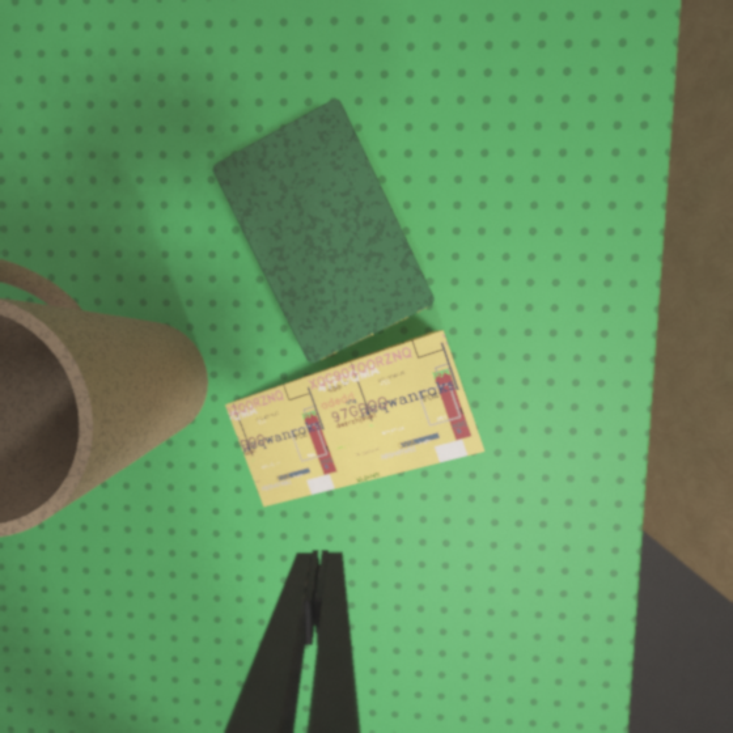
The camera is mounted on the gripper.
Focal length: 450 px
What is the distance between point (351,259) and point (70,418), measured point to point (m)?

0.160

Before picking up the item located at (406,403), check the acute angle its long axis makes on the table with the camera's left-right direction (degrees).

20

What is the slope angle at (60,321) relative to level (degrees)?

86

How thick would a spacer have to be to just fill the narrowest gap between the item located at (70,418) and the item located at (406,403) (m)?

0.012

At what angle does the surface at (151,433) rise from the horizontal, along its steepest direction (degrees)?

86

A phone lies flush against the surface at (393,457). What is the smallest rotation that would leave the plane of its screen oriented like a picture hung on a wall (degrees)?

77

